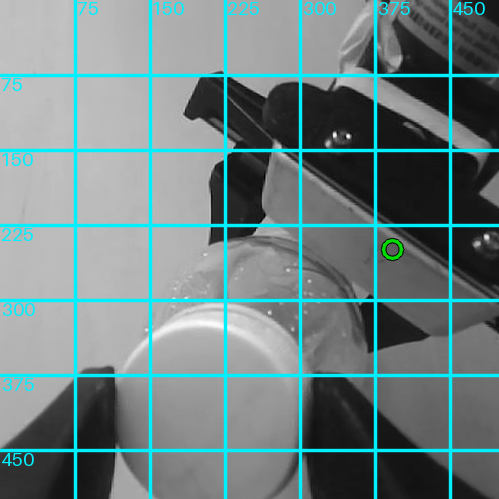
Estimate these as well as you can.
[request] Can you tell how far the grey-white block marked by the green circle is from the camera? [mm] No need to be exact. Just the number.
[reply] 153
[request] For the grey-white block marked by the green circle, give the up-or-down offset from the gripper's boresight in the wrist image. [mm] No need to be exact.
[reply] 20 up
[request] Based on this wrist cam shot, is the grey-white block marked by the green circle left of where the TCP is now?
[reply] no
